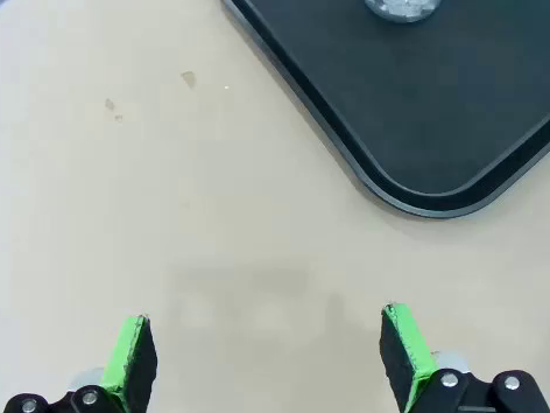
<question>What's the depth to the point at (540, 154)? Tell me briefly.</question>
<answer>Around 0.225 metres.</answer>
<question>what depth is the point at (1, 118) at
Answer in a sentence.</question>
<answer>It's roughly 0.273 metres from the lens.</answer>
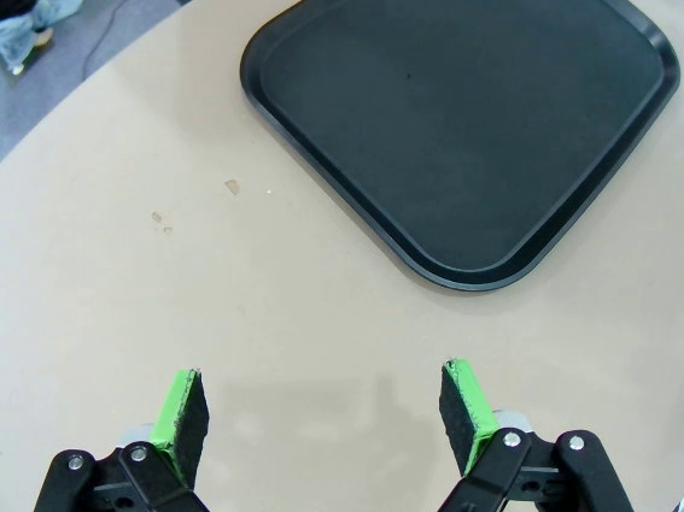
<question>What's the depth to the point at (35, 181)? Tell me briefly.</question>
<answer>Around 0.298 metres.</answer>
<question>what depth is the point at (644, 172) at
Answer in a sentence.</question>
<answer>It's roughly 0.274 metres from the lens.</answer>
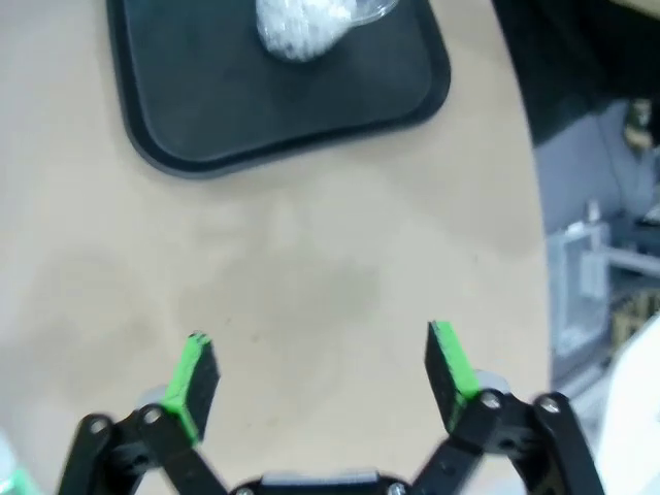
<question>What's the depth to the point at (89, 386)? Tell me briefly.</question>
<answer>Around 0.254 metres.</answer>
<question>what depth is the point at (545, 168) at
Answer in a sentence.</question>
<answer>It's roughly 1.330 metres from the lens.</answer>
